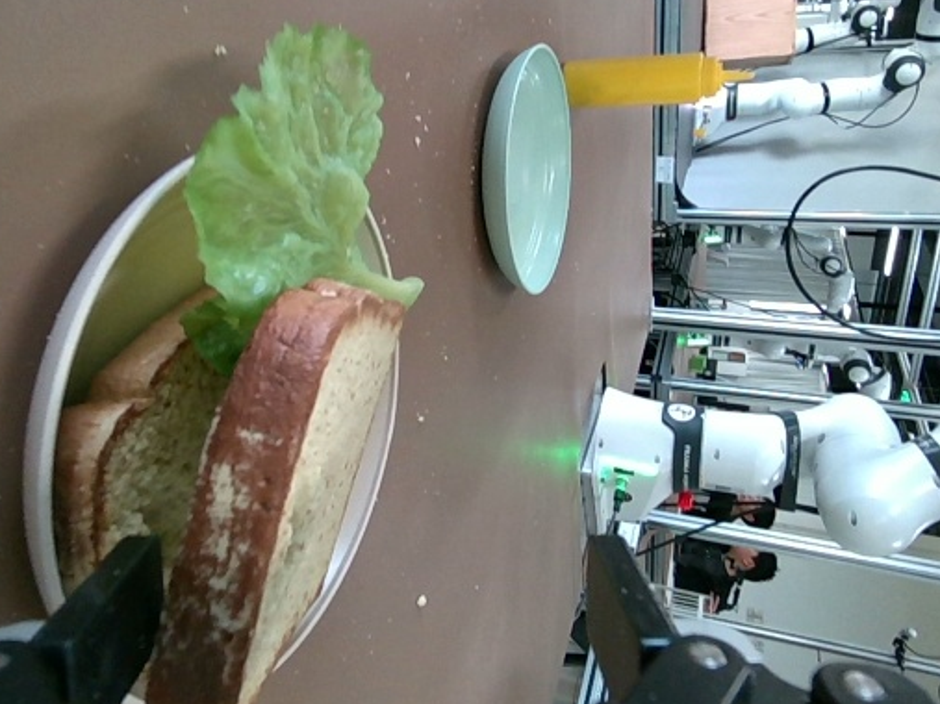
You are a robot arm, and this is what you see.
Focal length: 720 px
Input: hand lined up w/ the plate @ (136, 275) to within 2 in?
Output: nope
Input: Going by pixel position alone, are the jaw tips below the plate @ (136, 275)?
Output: yep
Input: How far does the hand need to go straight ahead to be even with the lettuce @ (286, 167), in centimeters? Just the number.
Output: 4.9
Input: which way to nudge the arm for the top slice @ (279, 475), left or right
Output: left
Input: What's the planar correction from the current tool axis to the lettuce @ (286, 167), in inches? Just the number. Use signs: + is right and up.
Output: -1.1, 3.5
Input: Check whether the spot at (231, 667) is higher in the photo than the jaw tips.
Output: nope
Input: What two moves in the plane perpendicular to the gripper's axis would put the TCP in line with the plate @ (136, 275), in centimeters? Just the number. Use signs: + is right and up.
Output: -7.7, 5.8
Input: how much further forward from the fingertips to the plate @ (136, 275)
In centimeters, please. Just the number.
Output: 5.9
